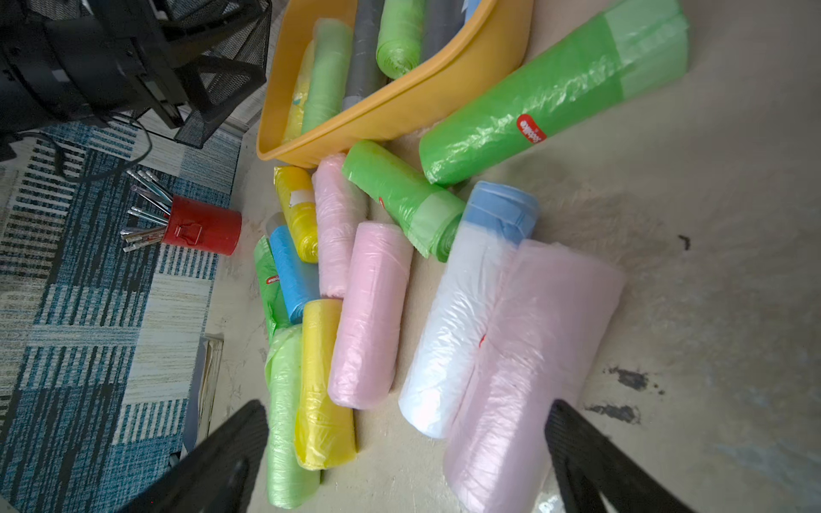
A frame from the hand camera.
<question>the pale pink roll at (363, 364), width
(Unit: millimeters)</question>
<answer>It measures about 48mm.</answer>
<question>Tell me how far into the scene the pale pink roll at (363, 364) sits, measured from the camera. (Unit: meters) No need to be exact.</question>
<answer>It's roughly 0.22m from the lens.</answer>
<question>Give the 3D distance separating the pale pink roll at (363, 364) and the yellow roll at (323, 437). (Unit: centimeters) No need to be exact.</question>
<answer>The distance is about 8cm.</answer>
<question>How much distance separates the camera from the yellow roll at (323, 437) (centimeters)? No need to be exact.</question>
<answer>That's 24cm.</answer>
